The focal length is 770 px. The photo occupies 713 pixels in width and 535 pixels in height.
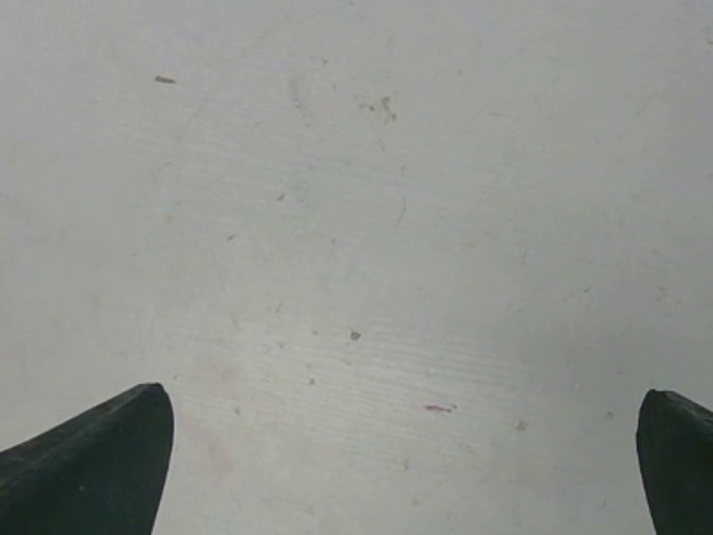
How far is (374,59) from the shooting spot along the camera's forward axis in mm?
441

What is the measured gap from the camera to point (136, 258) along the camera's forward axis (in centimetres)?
42.0

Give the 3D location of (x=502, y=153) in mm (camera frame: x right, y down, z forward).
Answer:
(79, -61, 414)

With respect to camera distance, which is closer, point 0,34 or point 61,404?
point 61,404

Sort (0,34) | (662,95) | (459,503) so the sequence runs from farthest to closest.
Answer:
(0,34) > (662,95) > (459,503)

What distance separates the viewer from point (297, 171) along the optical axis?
425 millimetres

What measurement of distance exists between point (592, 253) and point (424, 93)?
0.128m

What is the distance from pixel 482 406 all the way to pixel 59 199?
10.00 inches

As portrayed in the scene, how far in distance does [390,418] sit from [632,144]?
7.65 inches

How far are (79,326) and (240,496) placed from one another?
0.125 meters

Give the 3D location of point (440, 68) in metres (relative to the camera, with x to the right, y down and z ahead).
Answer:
(0.048, -0.111, 0.434)

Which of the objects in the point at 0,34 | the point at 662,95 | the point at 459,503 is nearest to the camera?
the point at 459,503

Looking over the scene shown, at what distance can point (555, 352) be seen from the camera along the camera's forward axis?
0.378 m

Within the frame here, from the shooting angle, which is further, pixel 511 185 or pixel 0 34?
pixel 0 34

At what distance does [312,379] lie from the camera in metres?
0.389

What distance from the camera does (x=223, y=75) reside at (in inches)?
17.64

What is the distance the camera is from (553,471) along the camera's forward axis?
36.0 cm

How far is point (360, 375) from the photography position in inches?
15.21

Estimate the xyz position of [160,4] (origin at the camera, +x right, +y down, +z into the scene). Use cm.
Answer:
(-11.2, -15.3, 46.7)

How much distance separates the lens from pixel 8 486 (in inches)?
3.76

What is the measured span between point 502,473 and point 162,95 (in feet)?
0.913

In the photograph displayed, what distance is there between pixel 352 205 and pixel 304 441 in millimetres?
126

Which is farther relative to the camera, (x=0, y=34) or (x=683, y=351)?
(x=0, y=34)
